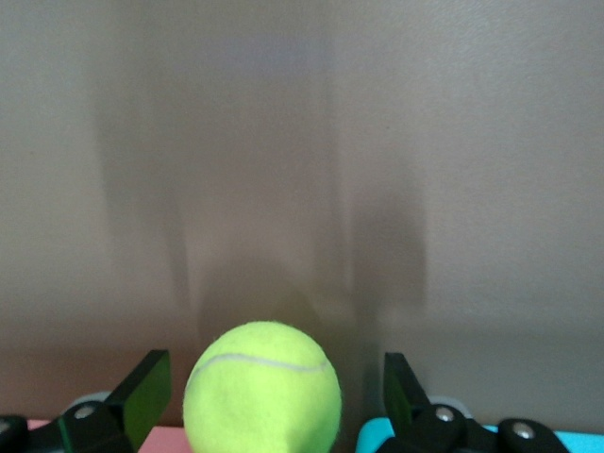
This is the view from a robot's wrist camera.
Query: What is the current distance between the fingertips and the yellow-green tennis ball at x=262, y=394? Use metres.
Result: About 0.035m.
